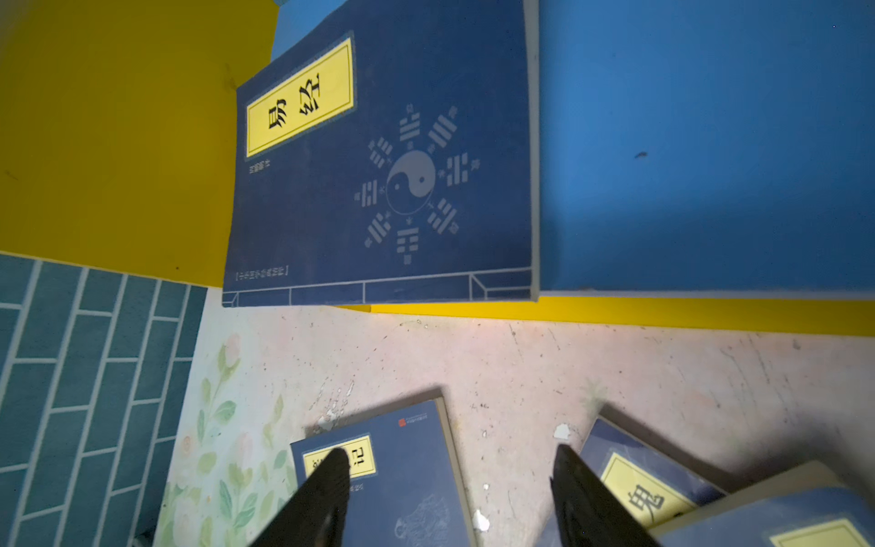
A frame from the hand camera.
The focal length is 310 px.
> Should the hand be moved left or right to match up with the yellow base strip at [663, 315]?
right
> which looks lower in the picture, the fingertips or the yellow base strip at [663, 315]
The fingertips
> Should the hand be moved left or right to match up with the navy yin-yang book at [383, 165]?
left
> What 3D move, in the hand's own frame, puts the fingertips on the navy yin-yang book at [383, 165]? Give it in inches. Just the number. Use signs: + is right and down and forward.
[-1.0, -2.8, 3.1]
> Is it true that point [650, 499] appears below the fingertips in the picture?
Yes
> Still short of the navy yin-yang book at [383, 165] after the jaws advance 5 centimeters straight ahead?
Yes
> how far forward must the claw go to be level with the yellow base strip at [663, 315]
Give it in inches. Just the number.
4.2
